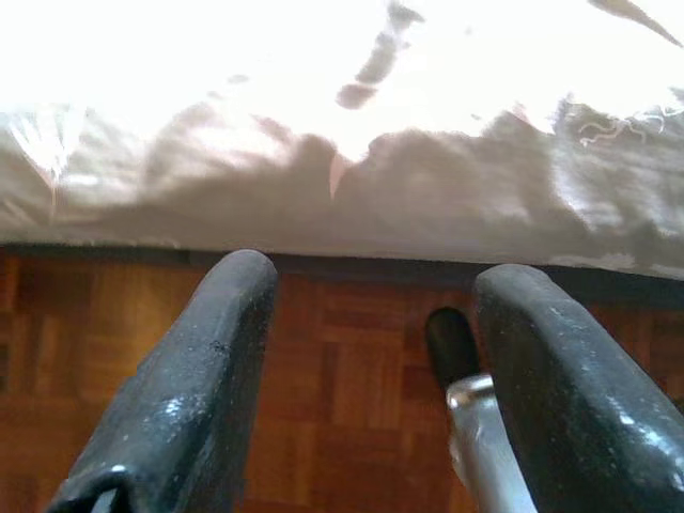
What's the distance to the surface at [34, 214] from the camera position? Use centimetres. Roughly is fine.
About 31 cm.
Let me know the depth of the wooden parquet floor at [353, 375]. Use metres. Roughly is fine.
About 0.72 m.
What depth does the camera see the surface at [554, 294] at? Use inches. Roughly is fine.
About 3 in.
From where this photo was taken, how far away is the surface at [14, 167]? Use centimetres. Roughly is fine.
About 28 cm.
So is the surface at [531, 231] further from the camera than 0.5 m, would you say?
Nope.
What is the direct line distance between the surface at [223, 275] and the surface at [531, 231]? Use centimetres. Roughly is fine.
About 26 cm.
